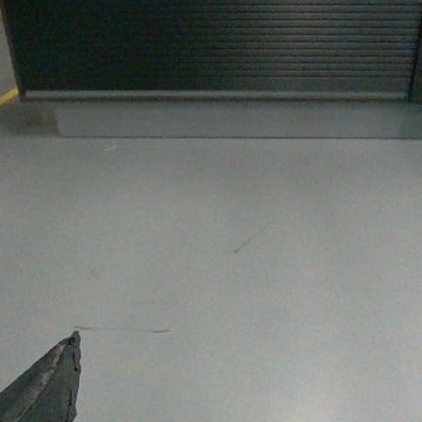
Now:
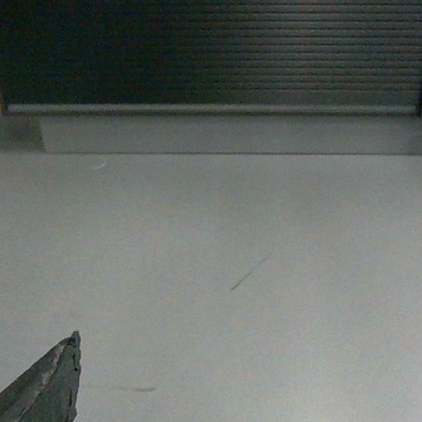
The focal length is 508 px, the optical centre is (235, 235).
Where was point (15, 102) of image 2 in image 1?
[32, 89]
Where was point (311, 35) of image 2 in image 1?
[308, 26]
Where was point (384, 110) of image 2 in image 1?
[377, 96]
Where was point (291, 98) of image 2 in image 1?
[290, 85]
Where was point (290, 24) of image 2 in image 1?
[288, 15]
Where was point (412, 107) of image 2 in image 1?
[403, 93]
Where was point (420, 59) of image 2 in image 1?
[409, 48]
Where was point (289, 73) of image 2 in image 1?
[287, 61]
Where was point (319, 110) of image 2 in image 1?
[316, 96]
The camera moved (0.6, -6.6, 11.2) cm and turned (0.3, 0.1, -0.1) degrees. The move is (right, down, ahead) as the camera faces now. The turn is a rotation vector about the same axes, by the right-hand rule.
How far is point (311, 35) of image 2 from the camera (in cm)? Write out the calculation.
Match in image 1: (308, 26)
Lens distortion: small
Without the rotation = (308, 26) rotated by (-0.3, -0.1, 0.1) degrees = (307, 29)
Parallax in y = 29 - 35 = -6 px, too small to triangulate
Depth ≈ 148.2 cm
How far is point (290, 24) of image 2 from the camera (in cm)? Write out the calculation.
Match in image 1: (288, 15)
Lens distortion: small
Without the rotation = (288, 15) rotated by (-0.3, -0.1, 0.1) degrees = (287, 18)
Parallax in y = 18 - 24 = -6 px, too small to triangulate
Depth ≈ 147.0 cm
